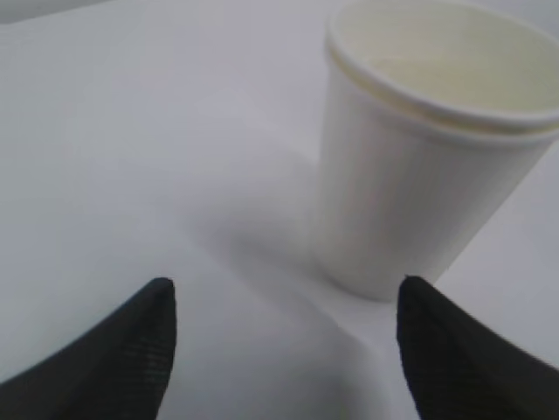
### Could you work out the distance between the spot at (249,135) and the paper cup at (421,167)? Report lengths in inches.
A straight line from the spot at (249,135) to the paper cup at (421,167) would be 5.4 in long.

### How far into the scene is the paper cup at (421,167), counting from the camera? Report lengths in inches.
The paper cup at (421,167) has a depth from the camera of 4.1 in.

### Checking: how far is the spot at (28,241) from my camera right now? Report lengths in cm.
Looking through the camera, the spot at (28,241) is about 15.9 cm away.

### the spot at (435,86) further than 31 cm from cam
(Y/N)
N

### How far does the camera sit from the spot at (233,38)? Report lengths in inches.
Along the camera's viewing axis, the spot at (233,38) is 12.6 in out.

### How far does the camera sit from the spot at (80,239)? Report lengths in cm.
The z-distance from the camera to the spot at (80,239) is 16.3 cm.

